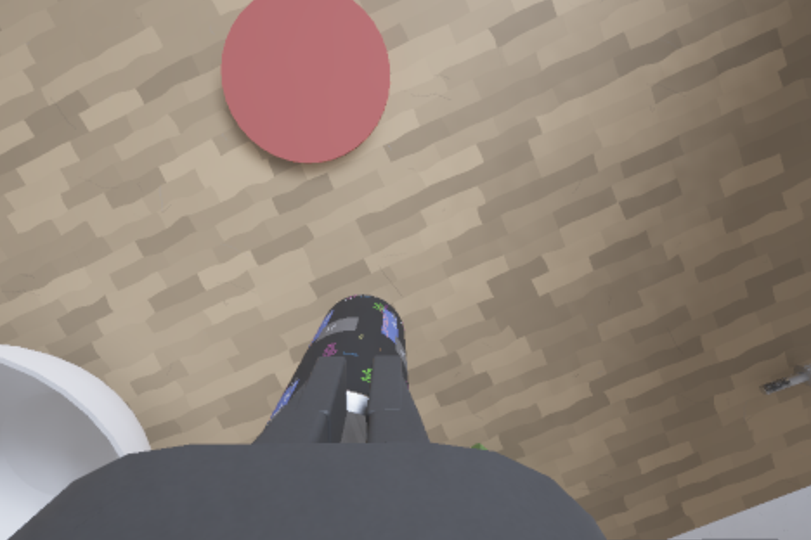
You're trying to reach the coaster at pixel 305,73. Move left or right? left
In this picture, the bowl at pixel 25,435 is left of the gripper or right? left
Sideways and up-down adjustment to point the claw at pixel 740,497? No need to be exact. right by 25 centimetres; down by 15 centimetres
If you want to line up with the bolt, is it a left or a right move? right
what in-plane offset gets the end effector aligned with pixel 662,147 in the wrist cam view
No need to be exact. right by 17 centimetres; up by 9 centimetres
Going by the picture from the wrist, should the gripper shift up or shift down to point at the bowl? down
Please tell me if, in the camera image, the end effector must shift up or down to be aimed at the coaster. up
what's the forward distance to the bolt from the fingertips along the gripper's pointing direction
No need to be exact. 13 centimetres
